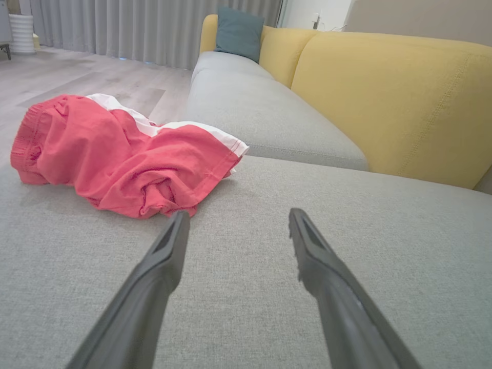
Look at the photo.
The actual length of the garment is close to 23.1cm.
